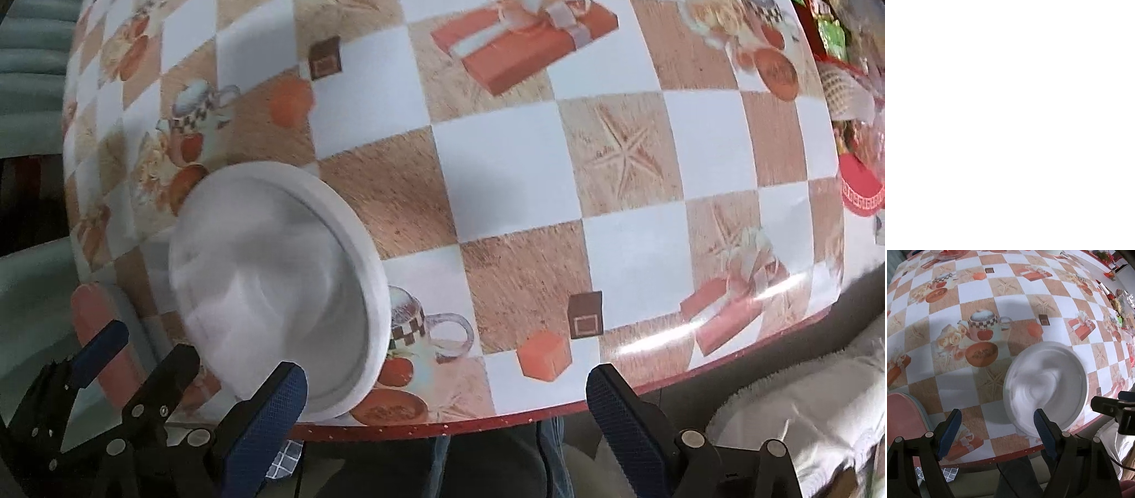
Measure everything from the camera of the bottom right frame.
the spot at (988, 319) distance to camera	18.8 centimeters
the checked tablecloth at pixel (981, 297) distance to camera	18.7 centimeters
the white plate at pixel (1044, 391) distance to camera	19.6 centimeters
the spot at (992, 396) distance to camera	18.3 centimeters
